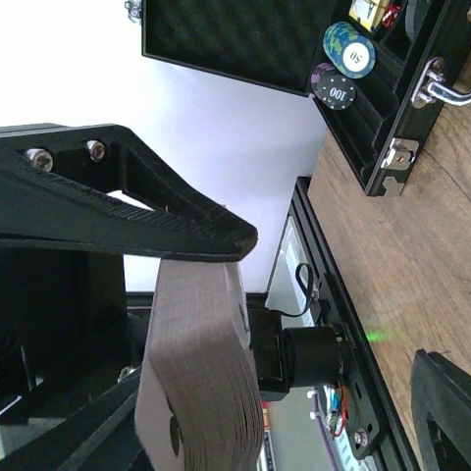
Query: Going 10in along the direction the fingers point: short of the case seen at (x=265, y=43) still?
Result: yes
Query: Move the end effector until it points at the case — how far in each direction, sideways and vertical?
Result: Move the gripper 1.5in left and 3.4in up.
